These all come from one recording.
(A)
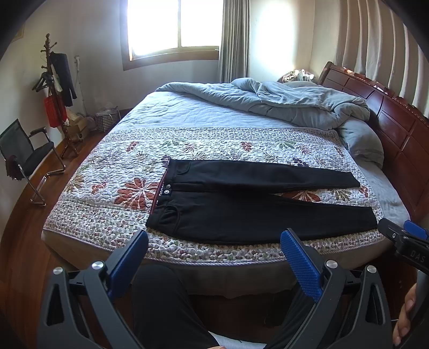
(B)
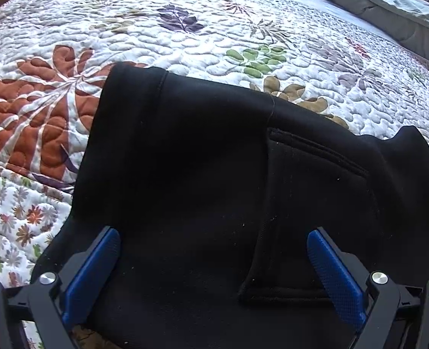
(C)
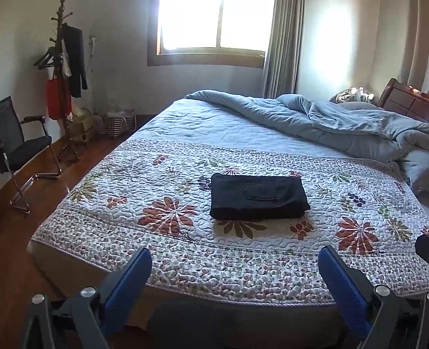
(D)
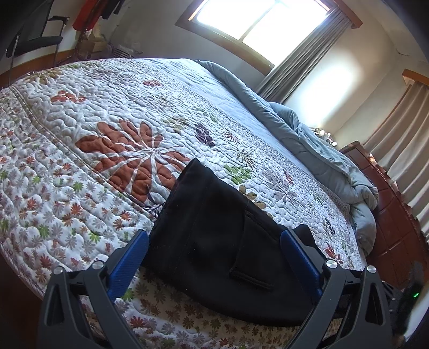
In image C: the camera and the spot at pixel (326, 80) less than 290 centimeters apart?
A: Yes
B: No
A
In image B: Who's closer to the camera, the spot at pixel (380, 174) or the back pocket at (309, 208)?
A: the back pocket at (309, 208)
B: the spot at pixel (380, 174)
A
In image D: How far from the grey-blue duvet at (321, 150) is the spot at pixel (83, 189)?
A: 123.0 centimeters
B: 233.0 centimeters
A
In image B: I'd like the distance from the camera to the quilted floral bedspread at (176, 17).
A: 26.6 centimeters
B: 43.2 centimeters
A
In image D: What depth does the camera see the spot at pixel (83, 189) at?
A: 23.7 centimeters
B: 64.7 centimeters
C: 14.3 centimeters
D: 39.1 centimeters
C
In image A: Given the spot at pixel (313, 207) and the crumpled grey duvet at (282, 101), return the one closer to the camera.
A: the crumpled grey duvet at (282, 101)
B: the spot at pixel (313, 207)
B
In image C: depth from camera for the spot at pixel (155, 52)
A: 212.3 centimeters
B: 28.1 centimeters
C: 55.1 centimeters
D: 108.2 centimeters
A
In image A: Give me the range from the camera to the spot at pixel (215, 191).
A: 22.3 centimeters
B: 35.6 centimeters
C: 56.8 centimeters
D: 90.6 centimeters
C
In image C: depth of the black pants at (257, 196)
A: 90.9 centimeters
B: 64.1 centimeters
B
